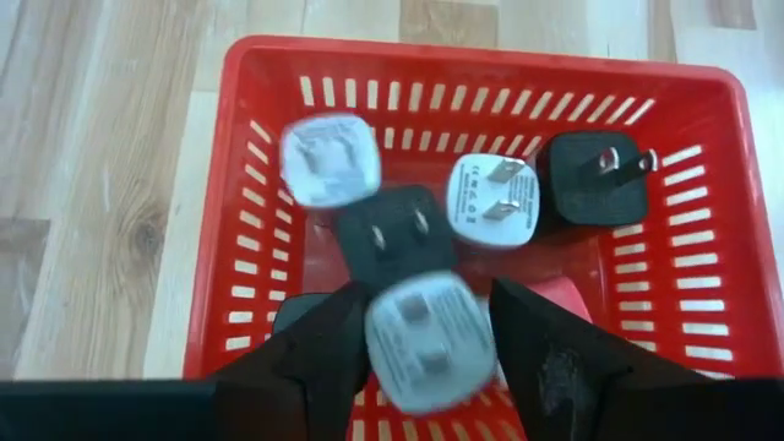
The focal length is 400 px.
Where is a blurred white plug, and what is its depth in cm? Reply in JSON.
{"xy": [429, 343], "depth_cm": 9.2}
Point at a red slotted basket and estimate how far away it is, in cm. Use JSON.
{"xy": [686, 161], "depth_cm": 12.9}
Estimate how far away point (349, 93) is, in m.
0.123
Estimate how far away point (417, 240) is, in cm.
11.8
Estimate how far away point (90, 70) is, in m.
0.167
